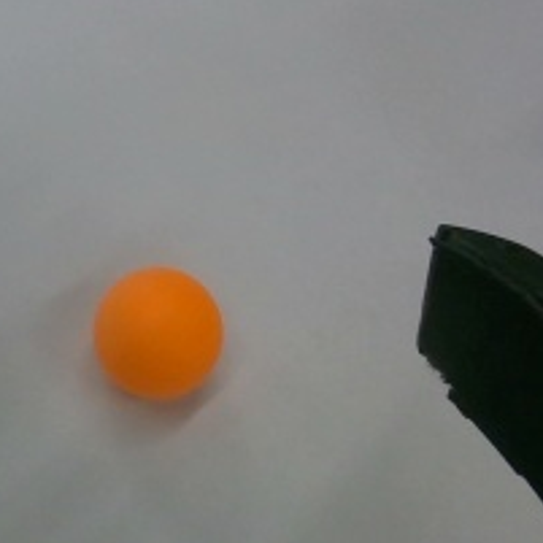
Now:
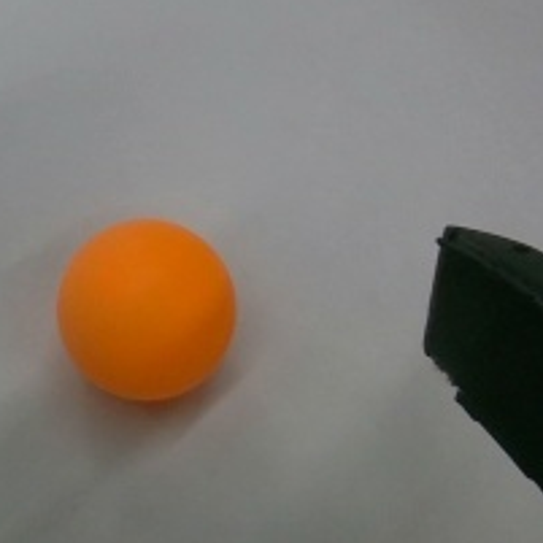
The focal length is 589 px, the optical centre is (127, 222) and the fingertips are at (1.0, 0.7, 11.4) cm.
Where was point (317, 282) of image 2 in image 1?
[284, 314]
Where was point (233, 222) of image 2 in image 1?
[221, 268]
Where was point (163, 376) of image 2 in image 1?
[171, 379]
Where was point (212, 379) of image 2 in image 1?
[203, 386]
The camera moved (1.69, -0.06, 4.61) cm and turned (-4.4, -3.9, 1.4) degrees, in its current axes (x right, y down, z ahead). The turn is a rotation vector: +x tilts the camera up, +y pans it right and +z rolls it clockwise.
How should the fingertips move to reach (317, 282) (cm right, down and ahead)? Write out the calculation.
Same point in image 1: (284, 314)
Lens distortion: small, but the parallax is too slight for a reliable depth
Depth ≈ 16.3 cm
Right of the camera = (x - centre x) * depth / focal length = (317 - 127) * 16.3 / 589 = 5.3 cm
Down from the camera = (y - centre y) * depth / focal length = (282 - 222) * 16.3 / 589 = 1.7 cm
Offset = (right, down, depth) - fingertips = (5.3, 1.7, 16.3) - (1.0, 0.7, 11.4) = (4.3, 1.0, 4.9) cm
Would closing now pinch that exact spot? no
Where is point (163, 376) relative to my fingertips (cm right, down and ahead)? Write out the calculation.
Same point in image 1: (171, 379)
Lens distortion: small
Corrected for the turn = (171, 379) rotated by (4.4, 3.9, -1.4) degrees = (214, 331)
Parallax in x = 214 - 163 = 51 px
Pixels from centre = 214 - 127 = 87 px
Depth = (focal length * move right - pixels from centre * move ahead) / parallax = (589 * 1.69 - 87 * 4.61) / 51 = (995.41 - 401.07) / 51 = 594.34 / 51 = 11.7 cm
Right of the camera = (x - centre x) * depth / focal length = (163 - 127) * 11.7 / 589 = 0.7 cm
Down from the camera = (y - centre y) * depth / focal length = (376 - 222) * 11.7 / 589 = 3.1 cm
Offset = (right, down, depth) - fingertips = (0.7, 3.1, 11.7) - (1.0, 0.7, 11.4) = (-0.3, 2.4, 0.3) cm
Would closing now pinch that exact spot? no
